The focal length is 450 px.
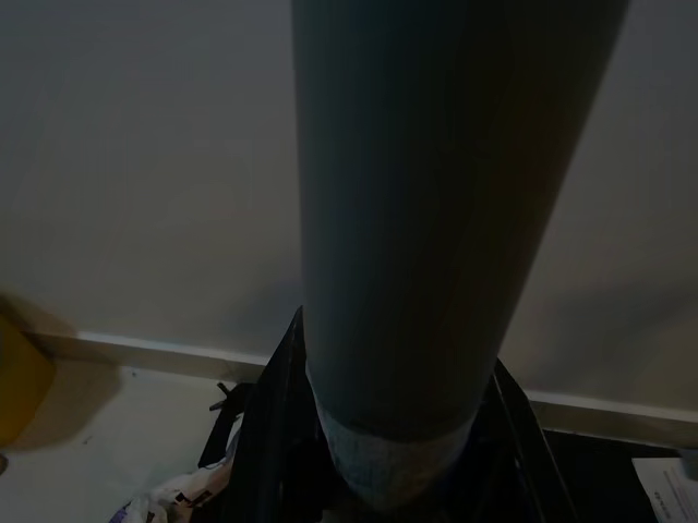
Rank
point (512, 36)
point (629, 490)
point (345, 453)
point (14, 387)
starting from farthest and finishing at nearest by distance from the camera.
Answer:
point (14, 387)
point (629, 490)
point (345, 453)
point (512, 36)

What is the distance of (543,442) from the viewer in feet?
0.219

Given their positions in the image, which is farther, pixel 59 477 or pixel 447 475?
pixel 59 477

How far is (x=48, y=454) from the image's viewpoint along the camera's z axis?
0.774m

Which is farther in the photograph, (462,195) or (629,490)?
(629,490)

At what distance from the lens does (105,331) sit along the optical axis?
2.609 feet

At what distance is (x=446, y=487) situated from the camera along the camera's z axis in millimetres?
69

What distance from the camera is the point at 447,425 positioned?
0.198 feet

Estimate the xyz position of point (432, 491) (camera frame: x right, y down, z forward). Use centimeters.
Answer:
(1.3, 3.6, 6.7)

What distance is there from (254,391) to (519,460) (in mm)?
42

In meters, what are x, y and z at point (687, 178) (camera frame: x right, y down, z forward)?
(0.297, -0.073, 0.375)

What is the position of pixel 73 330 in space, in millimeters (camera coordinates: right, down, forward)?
(-515, 129, 815)

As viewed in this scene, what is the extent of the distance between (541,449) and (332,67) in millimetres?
61

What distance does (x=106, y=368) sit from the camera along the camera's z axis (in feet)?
2.868

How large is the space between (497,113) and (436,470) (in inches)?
1.99

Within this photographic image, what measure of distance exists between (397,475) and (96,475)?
0.878 m

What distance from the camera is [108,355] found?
0.853 meters

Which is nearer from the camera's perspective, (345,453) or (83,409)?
(345,453)

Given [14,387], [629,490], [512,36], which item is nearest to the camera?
[512,36]

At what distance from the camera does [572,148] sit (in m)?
0.047

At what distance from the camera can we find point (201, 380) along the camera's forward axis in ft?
2.750

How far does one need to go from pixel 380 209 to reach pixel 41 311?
36.53 inches

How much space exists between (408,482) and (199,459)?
78.7cm
